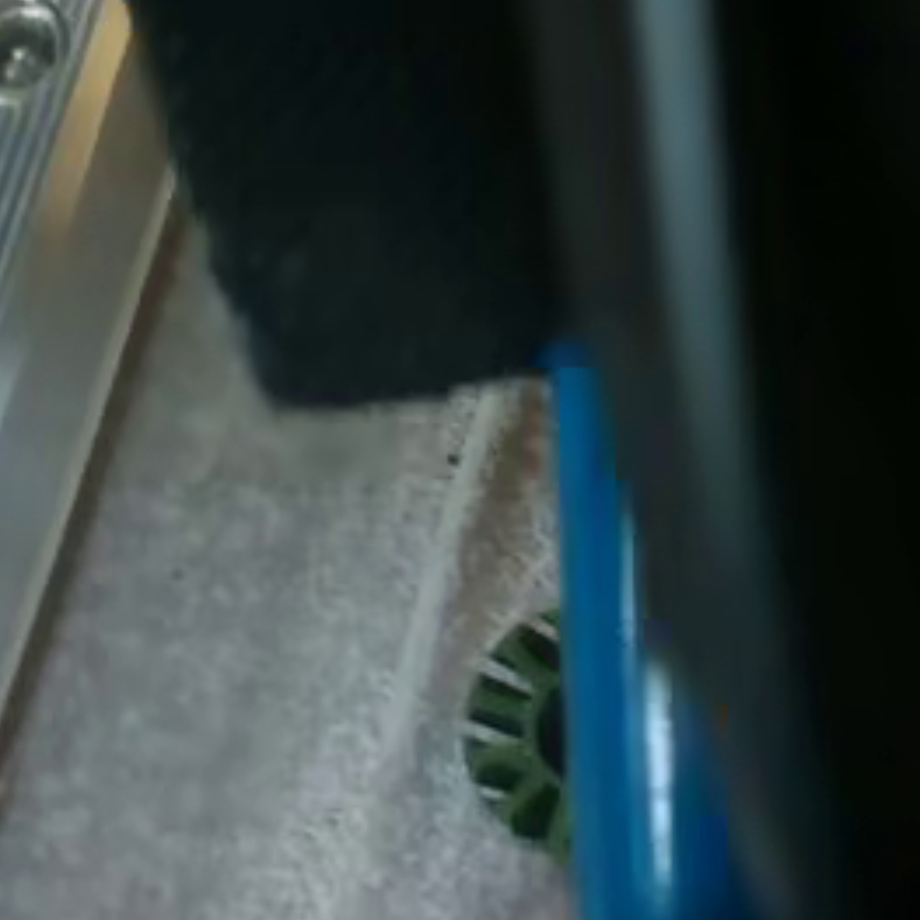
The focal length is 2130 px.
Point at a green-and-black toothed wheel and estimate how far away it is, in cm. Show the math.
Position in the image: (519, 729)
Edges: (511, 632), (519, 835)
Size in the image = sqrt((519 - 511)^2 + (835 - 632)^2) = 203 px
Physical size ≈ 3.1 cm
Depth = focal length * physical size / size in the image = 2130 * 3.1 / 203 = 32.5 cm
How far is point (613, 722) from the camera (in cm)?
8.5
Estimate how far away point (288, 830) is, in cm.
37.2
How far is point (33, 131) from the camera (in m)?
0.346
